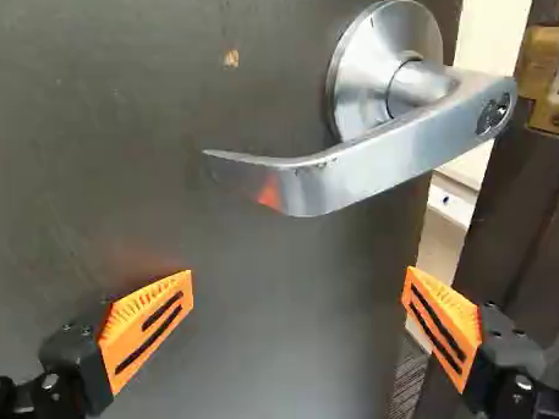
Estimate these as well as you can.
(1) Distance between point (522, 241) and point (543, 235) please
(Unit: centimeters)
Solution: It's about 1.8 cm.
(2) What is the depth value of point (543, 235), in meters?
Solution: Roughly 0.177 m from the viewpoint.
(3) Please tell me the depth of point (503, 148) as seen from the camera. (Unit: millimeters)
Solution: Point (503, 148) sits about 196 mm away.
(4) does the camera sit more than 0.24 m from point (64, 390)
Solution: Nope.
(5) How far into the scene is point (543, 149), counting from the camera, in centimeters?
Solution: Roughly 17.0 cm.
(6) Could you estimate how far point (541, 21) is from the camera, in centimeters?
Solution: Looks like 15.6 cm.
